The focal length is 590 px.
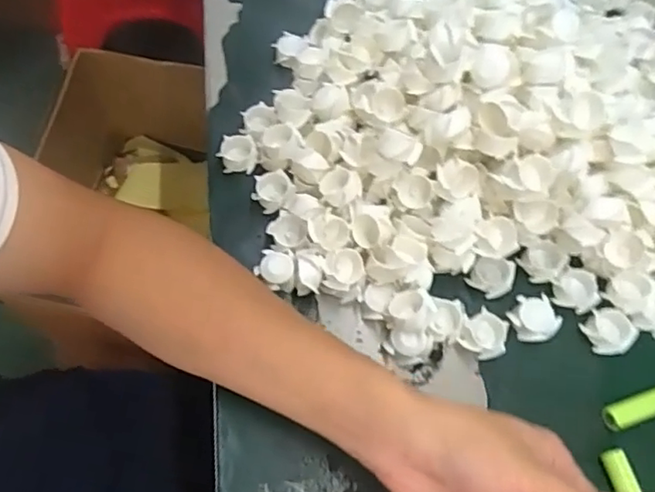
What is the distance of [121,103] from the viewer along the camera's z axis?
3.345ft

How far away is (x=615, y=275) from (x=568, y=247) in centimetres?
3.5

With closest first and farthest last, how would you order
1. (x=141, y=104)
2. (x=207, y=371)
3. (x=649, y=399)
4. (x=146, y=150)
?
(x=207, y=371) < (x=649, y=399) < (x=141, y=104) < (x=146, y=150)

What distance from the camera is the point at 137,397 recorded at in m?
0.589

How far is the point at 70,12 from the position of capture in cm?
103.6

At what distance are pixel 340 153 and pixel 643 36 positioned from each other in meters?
0.278

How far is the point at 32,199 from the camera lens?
335 mm

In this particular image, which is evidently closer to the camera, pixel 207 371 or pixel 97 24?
pixel 207 371

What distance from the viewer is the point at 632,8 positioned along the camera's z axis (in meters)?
0.550

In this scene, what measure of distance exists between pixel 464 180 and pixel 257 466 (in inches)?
9.42

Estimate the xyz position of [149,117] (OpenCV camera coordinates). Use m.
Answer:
(-0.316, -0.227, 1.034)

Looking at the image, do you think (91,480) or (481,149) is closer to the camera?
(481,149)

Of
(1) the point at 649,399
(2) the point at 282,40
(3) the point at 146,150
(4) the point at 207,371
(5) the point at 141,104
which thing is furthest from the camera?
(3) the point at 146,150

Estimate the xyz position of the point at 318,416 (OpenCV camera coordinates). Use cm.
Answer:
(-0.6, 9.9, 34.5)

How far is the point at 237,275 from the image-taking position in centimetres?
38.5

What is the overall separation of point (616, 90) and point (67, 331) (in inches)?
25.89

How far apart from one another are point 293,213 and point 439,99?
0.427 feet

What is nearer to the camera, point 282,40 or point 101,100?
point 282,40

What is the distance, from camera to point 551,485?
12.03 inches

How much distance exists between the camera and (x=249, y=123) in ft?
1.574

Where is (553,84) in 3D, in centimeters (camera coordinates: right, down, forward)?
(14.8, -10.6, 40.9)

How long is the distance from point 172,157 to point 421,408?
3.087ft

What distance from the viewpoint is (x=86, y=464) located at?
0.549 m
